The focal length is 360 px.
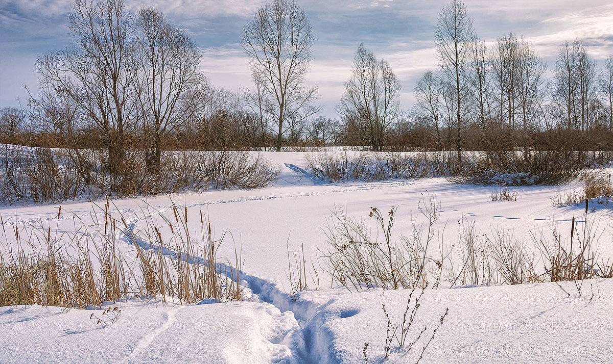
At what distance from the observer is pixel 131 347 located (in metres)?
1.82

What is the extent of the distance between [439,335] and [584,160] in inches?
609

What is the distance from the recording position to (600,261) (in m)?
3.67

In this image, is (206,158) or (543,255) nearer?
(543,255)

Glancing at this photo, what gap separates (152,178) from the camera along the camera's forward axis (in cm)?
1124

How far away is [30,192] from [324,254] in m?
10.1

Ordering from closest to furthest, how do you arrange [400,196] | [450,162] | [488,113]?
[400,196], [450,162], [488,113]

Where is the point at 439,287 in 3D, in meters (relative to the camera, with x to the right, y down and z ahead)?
(1.14, 0.91, 3.07)

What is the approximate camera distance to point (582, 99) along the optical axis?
29391 mm

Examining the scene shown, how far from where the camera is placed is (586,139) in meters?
15.7

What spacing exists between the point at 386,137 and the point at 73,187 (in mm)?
20934

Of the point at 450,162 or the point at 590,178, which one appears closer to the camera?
the point at 590,178

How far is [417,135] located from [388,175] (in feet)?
36.5

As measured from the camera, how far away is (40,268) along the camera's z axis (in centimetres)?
315

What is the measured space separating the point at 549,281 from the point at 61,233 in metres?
6.80

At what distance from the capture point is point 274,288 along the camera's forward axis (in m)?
3.31

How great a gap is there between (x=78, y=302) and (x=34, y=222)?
202 inches

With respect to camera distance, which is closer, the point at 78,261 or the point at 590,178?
the point at 78,261

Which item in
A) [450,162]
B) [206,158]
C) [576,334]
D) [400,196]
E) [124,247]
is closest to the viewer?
[576,334]

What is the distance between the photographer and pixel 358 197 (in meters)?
10.9

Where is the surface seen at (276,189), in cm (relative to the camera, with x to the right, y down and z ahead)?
(-117, 29, 1379)

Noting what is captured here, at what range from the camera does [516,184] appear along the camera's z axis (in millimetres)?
12203

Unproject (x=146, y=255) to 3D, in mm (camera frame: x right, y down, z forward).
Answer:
(-1463, 674, 3273)
